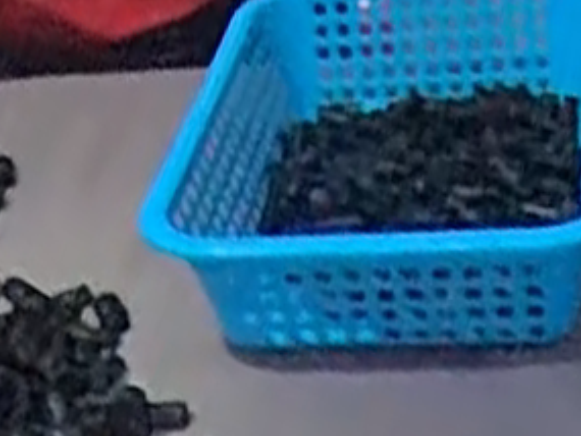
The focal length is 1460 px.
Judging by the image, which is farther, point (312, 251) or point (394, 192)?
point (394, 192)

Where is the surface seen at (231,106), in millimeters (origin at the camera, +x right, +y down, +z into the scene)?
(-33, -63, 833)

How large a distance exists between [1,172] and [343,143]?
217 mm

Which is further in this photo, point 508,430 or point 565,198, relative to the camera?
point 565,198

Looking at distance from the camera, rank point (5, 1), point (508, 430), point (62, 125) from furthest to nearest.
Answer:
point (5, 1) > point (62, 125) > point (508, 430)

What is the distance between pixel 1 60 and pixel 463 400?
0.682 m

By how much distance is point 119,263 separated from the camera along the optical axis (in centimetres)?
76.9

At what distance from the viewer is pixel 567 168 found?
0.744m

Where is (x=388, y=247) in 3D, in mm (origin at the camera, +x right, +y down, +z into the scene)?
(42, 13, 634)

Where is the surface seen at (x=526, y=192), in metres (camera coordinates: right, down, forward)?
(0.119, -0.013, 0.734)

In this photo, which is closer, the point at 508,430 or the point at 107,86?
the point at 508,430

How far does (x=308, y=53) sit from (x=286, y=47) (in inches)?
0.55

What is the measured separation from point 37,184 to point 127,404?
9.17 inches

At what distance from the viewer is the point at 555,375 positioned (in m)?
0.655

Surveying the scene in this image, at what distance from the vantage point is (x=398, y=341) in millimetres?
679

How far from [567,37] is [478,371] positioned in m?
0.236

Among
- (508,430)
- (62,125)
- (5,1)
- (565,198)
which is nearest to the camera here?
(508,430)

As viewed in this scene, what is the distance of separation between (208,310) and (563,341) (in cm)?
17.1

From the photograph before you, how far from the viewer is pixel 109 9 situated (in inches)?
45.34

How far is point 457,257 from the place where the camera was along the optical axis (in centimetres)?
63.1

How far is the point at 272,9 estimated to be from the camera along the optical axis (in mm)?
877

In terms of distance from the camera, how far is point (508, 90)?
2.764 feet

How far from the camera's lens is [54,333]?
28.30 inches
